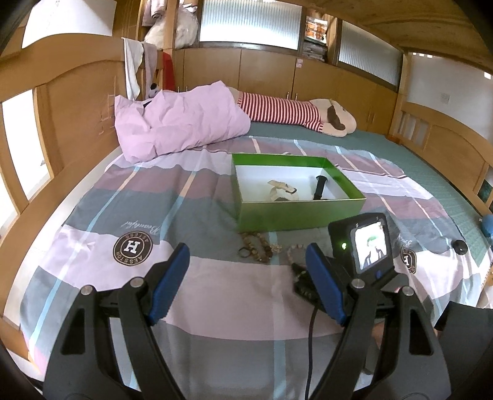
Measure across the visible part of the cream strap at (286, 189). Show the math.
Physical size ≈ 5.7 cm
Edges: (270, 190), (296, 189)
Size in the image = sqrt((296 - 270)^2 + (190 - 189)^2) = 26 px
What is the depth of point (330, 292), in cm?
7.5
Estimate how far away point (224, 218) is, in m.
0.379
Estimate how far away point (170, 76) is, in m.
0.961
